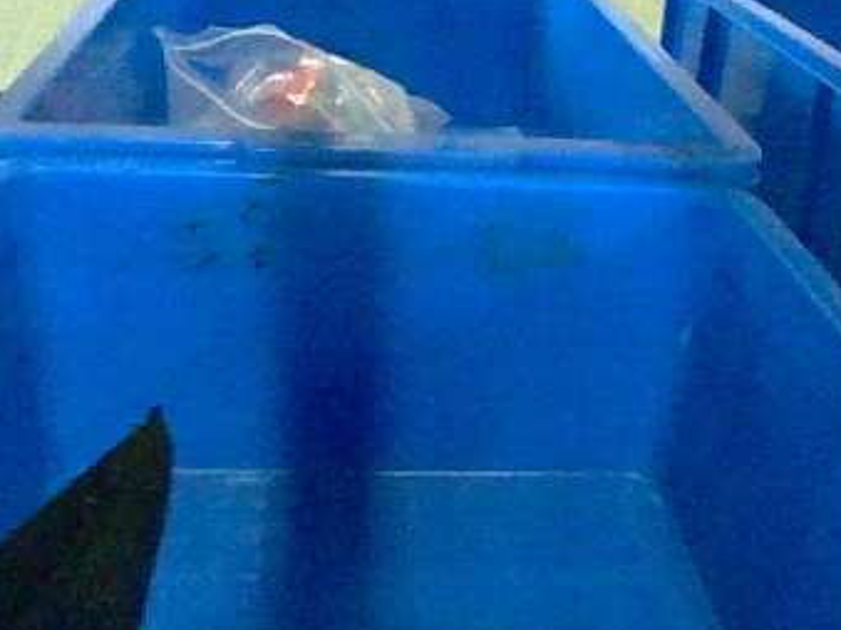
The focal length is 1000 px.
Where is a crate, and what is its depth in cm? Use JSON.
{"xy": [547, 78], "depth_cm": 80.4}
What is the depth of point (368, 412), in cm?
46.0
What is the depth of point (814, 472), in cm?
33.7
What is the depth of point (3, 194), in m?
0.39
